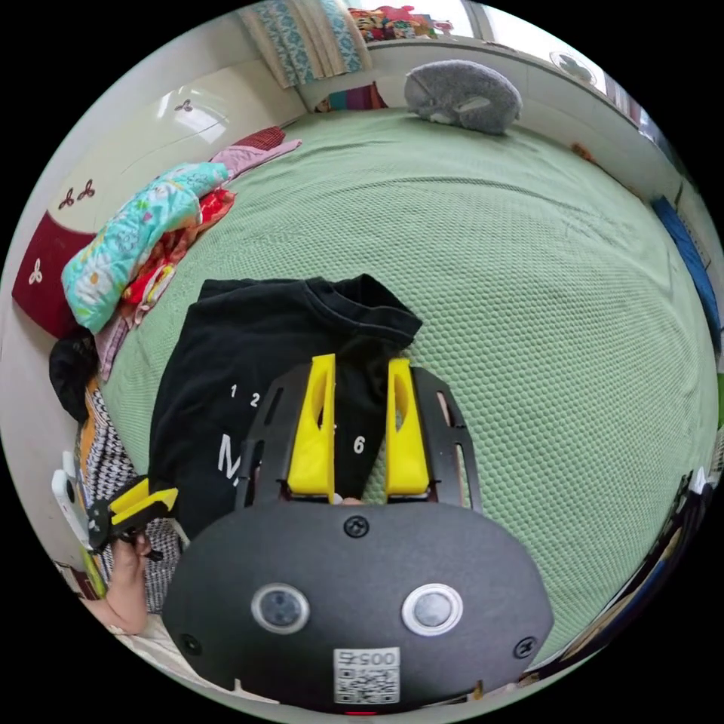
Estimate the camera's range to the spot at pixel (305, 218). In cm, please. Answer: Estimated at 26.4 cm.
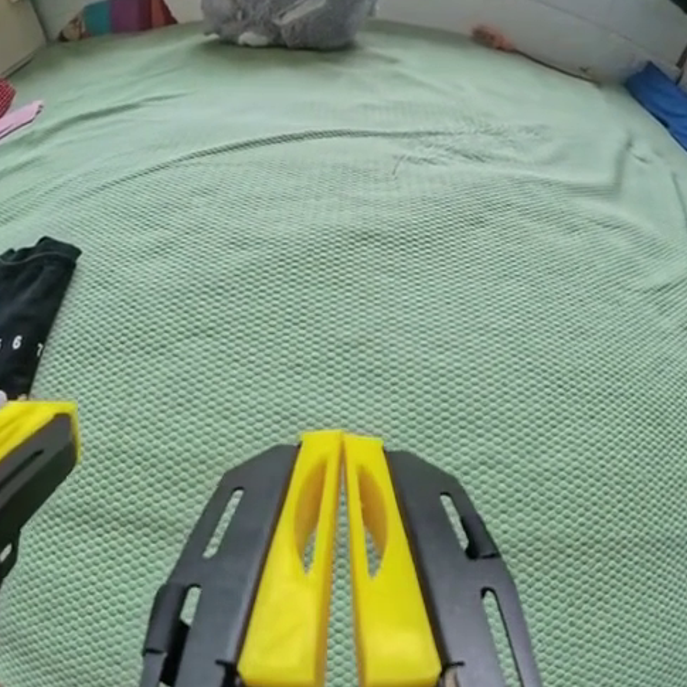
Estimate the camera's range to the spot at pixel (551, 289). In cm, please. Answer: Estimated at 37.7 cm.
